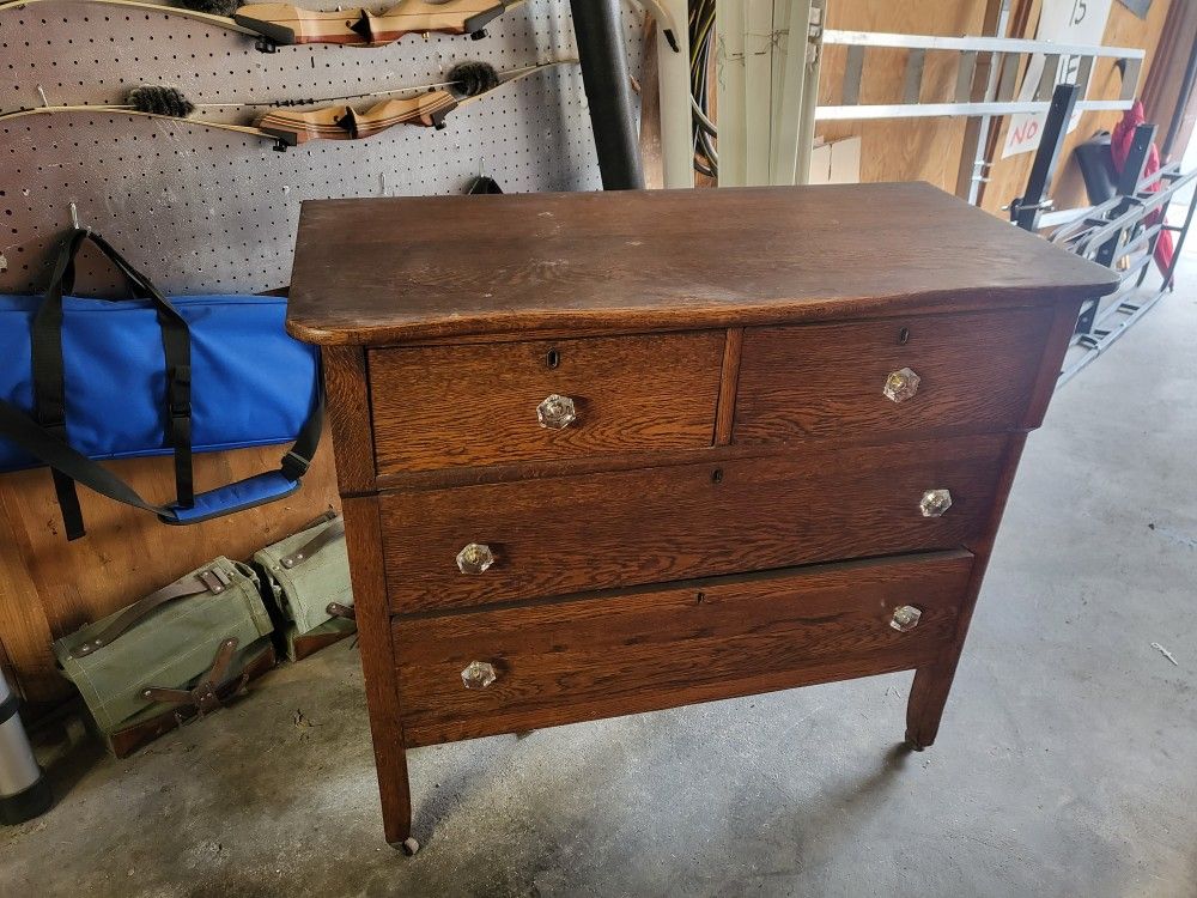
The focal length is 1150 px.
**Any idea how far the green canvas pouch at [166, 647] is from the antique wooden dresser at [667, 442]?**
approximately 0.95 m

**Estimate the distance between the camera and the antique wooden dresser at [667, 442].**
approximately 1.42 m

**How far off is the surface at [1036, 661] from whoever took this picture?**
approximately 2.09 m

**Does the green canvas pouch at [166, 647] or the surface at [600, 471] sit farther from the camera?**
the green canvas pouch at [166, 647]

**Give me the range from the camera to the surface at [736, 123].**
approximately 2.17 m

